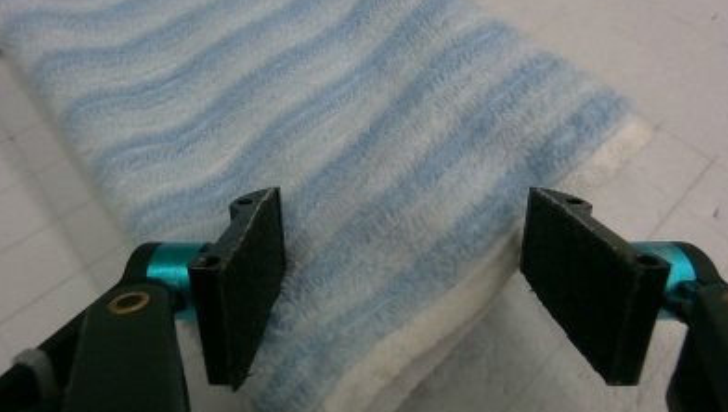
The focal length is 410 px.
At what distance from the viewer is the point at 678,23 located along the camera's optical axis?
163 millimetres

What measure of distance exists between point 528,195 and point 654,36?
124mm

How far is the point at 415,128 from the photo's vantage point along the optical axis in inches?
4.84

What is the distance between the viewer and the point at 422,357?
0.092m

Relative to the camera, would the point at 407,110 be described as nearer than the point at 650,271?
No

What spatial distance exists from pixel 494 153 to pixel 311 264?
0.180ft

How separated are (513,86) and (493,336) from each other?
73 millimetres

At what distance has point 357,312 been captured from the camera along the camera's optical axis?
0.290 feet

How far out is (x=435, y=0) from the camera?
0.479 feet

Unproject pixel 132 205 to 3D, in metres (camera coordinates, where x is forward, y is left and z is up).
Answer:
(0.111, 0.064, 0.000)

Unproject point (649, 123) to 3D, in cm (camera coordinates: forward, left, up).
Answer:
(13.8, -9.8, 2.8)

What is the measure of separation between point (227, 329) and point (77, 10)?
6.18 inches

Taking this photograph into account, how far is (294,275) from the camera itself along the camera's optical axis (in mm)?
95

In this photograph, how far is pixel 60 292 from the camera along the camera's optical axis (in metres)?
0.105

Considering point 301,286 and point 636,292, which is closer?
point 636,292

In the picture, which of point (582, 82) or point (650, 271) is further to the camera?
point (582, 82)

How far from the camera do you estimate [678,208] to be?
122 millimetres

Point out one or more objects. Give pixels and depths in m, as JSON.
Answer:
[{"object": "towel", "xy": [324, 136], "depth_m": 0.130}]
